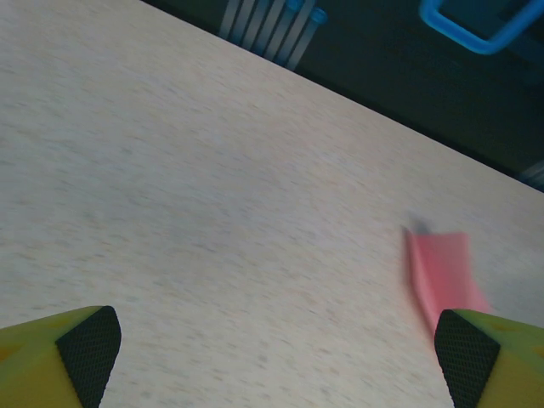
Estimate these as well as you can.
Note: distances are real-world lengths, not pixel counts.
<question>Give an estimate of the distance between the spot at (118, 334) and the spot at (124, 189). Tell me briefly.</question>
<answer>Roughly 238 millimeters.</answer>
<question>What distance separates the spot at (283, 269) from the camera? Tell me briefly.</question>
<answer>Roughly 333 millimeters.</answer>
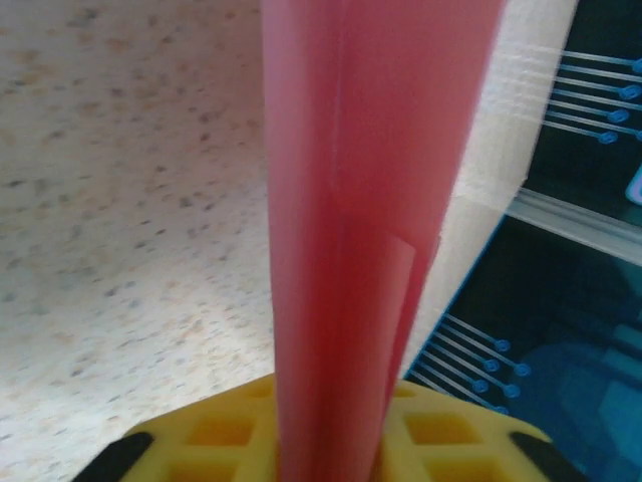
<question>Give an estimate of the distance between the spot at (566, 421) and the spot at (612, 101). Tell me briefly.</question>
<answer>Roughly 431 millimeters.</answer>
<question>What distance separates the spot at (566, 421) from the camera? Tell me briefly.</question>
<answer>Roughly 540 millimeters.</answer>
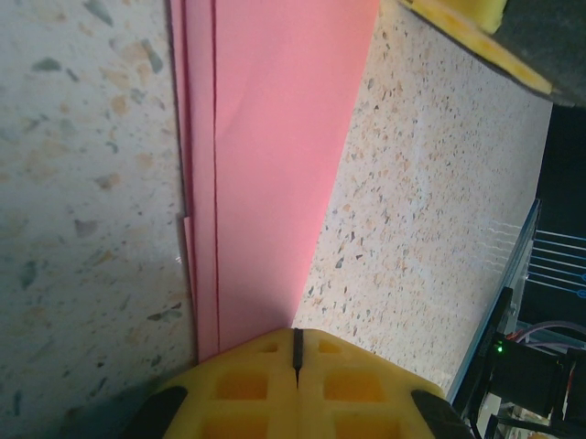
<question>Give an estimate of the distance between the spot at (561, 165) and the spot at (314, 249). Tell me briefly.</question>
<answer>Roughly 608 millimeters.</answer>
<question>What distance separates the spot at (546, 273) from the camera? Tell me briefly.</question>
<answer>Roughly 635 millimeters.</answer>
